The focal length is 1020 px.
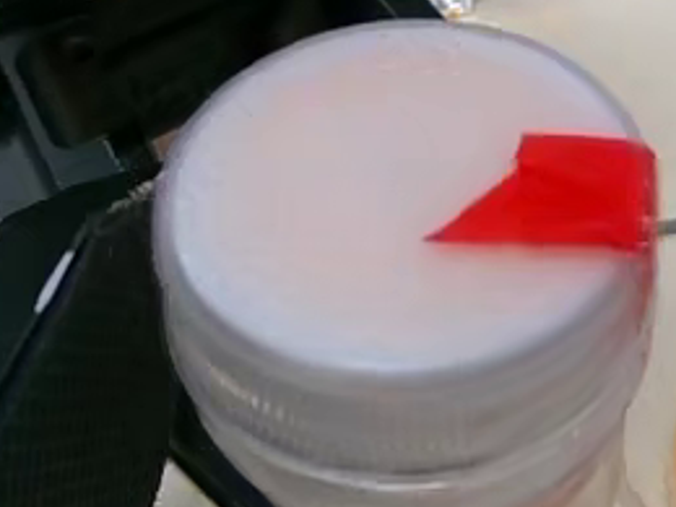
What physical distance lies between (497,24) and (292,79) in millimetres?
320

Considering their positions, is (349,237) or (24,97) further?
(24,97)

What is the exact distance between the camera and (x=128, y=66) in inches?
5.35

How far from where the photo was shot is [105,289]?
7.9 centimetres

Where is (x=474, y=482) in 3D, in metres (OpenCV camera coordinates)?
(0.010, 0.016, 0.074)

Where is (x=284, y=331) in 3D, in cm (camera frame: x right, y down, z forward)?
(-0.3, 0.5, 6.9)

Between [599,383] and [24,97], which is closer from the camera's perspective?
[599,383]

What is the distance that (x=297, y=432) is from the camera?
0.072 m

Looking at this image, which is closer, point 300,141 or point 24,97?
point 300,141

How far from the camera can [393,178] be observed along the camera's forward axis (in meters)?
0.078

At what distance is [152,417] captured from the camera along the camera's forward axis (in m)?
0.087

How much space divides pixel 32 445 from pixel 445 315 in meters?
0.027

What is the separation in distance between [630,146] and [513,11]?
1.094 ft

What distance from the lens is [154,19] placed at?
135 millimetres

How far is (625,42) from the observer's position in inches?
15.00

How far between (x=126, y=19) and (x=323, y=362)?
7.9 centimetres

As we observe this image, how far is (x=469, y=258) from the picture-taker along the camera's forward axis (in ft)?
0.237

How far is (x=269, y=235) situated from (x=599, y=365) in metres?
0.025

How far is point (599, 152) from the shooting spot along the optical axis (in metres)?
0.076

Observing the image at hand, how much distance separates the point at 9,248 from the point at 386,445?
0.032 metres

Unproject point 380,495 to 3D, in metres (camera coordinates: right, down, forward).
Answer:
(0.003, 0.016, 0.074)
